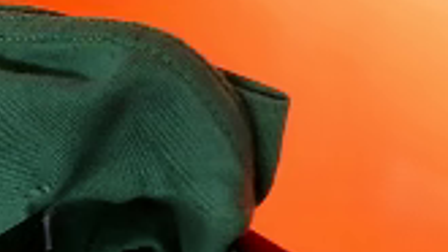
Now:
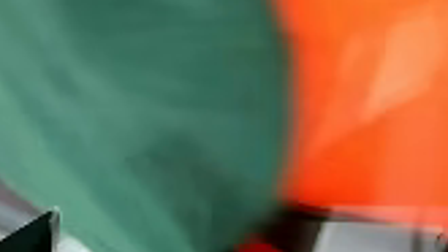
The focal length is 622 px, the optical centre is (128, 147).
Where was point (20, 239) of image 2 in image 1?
on the gripper
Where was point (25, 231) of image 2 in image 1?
on the gripper
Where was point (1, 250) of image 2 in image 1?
on the gripper
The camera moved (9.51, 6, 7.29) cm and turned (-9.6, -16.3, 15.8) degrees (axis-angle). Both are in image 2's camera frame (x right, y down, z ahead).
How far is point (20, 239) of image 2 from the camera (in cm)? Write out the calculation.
In image 1: it moves with the camera, so can't triangulate
Depth ≈ 14.7 cm
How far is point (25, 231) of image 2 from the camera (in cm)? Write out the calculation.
In image 1: it moves with the camera, so can't triangulate
Depth ≈ 15.2 cm
